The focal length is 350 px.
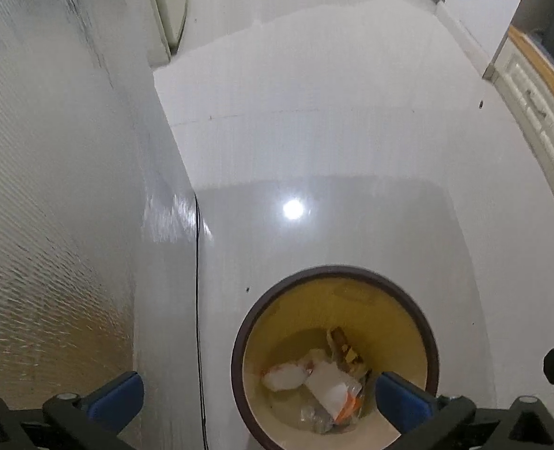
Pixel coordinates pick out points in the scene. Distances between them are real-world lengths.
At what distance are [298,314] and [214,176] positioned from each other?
16.11 inches

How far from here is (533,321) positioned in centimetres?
64.3

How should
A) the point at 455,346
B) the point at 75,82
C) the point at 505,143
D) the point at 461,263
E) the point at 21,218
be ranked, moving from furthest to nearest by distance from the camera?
the point at 505,143 → the point at 461,263 → the point at 455,346 → the point at 75,82 → the point at 21,218

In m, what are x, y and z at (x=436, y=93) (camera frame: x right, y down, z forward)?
(0.487, -0.427, 0.964)

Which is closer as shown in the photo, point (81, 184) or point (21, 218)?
point (21, 218)

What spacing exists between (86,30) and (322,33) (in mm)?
1050

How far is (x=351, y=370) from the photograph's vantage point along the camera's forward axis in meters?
0.529

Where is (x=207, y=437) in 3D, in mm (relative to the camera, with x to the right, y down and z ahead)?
(-124, 373, 538)

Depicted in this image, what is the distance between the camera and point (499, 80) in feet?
3.179

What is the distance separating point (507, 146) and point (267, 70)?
29.22 inches

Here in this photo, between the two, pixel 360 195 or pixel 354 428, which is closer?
pixel 354 428

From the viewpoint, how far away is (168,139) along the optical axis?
0.517m

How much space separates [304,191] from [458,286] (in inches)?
15.45

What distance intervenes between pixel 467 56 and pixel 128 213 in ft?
4.354

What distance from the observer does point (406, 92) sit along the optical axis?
37.58 inches

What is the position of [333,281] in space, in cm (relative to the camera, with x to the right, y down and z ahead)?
(7.1, 7.0, 43.3)

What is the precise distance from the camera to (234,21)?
1.130 meters

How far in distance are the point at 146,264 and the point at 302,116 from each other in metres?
0.660

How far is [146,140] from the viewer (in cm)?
37.7

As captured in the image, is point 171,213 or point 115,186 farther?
point 171,213

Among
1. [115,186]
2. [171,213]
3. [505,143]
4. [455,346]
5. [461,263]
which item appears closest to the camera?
[115,186]

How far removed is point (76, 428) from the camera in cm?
6.6

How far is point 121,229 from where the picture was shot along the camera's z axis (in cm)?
28.8
